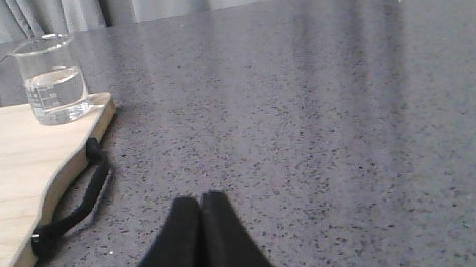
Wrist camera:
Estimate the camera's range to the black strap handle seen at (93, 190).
29.1 cm
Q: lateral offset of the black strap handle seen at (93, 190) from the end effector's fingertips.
6.4 cm left
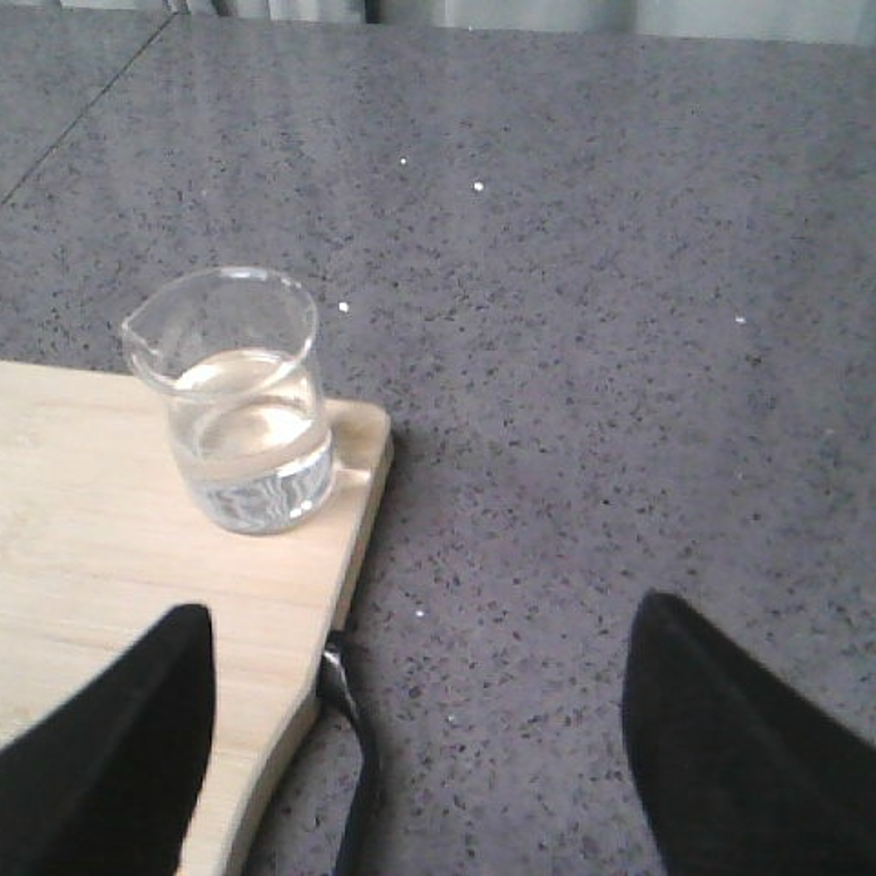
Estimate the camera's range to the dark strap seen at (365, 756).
21.7 cm
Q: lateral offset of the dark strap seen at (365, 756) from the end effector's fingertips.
1.6 cm left
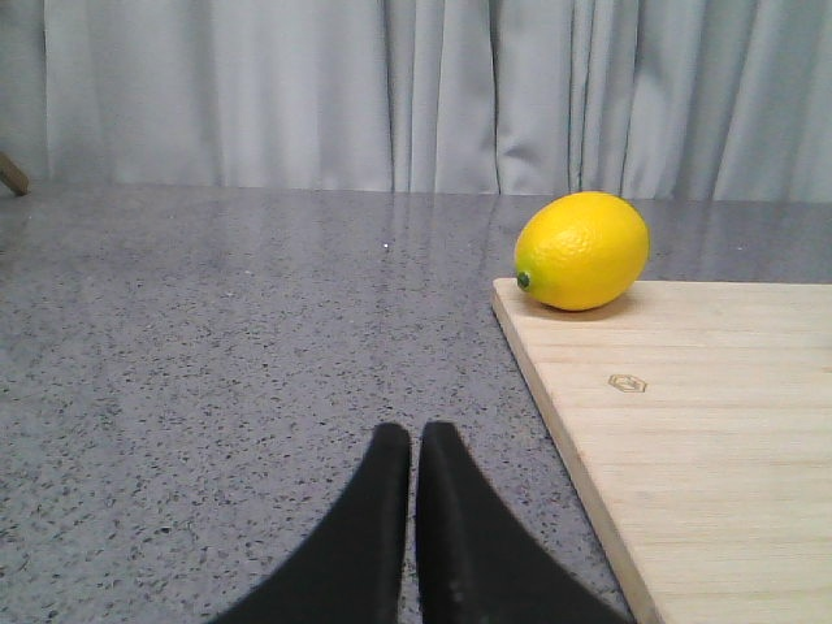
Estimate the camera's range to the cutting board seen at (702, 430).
26.8 cm
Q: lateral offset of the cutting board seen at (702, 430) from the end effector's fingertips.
12.1 cm right
